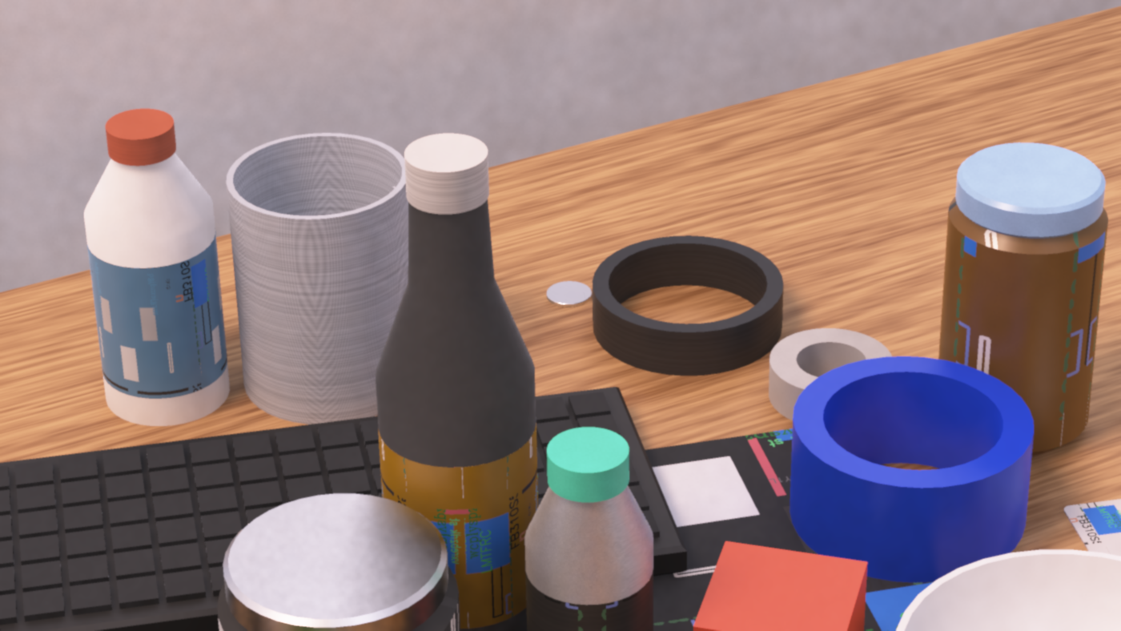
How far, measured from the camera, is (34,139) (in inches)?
57.68

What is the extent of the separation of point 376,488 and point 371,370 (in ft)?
0.272

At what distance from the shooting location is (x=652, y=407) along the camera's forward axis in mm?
1264

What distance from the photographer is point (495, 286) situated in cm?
101.1

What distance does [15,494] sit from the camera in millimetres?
1185

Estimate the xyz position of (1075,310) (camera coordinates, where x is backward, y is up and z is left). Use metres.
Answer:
(-1.185, 0.002, -0.222)

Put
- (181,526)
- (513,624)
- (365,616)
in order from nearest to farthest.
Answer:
(365,616)
(513,624)
(181,526)

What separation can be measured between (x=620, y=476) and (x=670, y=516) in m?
0.174

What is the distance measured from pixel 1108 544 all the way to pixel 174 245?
1.395 feet

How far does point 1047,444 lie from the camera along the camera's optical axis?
1.217 metres

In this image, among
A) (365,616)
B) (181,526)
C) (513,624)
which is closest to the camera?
(365,616)

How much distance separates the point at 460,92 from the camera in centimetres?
158.0

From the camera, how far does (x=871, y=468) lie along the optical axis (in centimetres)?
113.2

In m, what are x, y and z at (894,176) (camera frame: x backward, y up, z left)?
(-1.452, 0.073, -0.177)

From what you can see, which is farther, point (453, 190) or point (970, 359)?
point (970, 359)

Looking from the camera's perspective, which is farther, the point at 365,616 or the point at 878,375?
the point at 878,375

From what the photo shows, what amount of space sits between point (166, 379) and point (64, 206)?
0.915 feet

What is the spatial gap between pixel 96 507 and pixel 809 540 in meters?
0.304

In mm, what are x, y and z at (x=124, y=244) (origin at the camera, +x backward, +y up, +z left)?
(-1209, 31, 192)

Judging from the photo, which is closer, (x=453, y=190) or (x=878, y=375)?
(x=453, y=190)

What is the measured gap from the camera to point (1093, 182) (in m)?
1.176

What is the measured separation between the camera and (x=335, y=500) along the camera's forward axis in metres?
1.026

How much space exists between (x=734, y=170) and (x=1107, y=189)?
0.641 feet
